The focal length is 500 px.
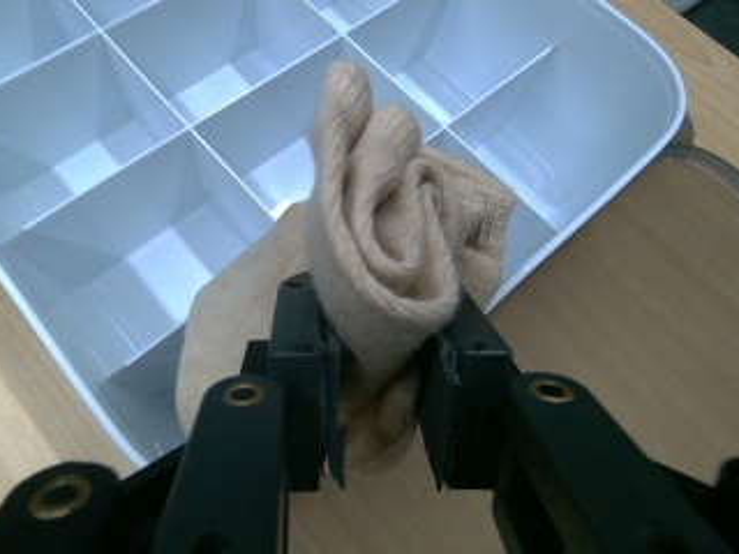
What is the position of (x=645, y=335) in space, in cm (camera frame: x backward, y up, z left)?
(-24.6, -2.8, -12.8)

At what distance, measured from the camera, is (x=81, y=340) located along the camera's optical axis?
160mm

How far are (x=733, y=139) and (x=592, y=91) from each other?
0.121 m

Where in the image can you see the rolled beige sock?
(389, 243)

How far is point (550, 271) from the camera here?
25.1 centimetres

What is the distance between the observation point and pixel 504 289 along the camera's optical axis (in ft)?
0.520

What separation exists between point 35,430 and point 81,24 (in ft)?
0.593

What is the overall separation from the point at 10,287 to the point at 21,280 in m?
0.014

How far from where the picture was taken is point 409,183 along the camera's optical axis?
0.077 meters

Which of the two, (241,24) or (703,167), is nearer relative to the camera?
(241,24)

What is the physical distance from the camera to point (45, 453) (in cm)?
18.9

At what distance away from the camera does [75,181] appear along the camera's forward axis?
0.228 metres

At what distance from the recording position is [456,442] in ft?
0.246

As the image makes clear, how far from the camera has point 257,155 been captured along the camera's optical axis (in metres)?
0.239

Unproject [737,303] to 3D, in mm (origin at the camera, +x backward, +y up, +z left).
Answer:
(-259, -13, -177)

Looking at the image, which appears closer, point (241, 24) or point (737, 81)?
point (241, 24)

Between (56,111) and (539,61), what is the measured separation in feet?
0.708
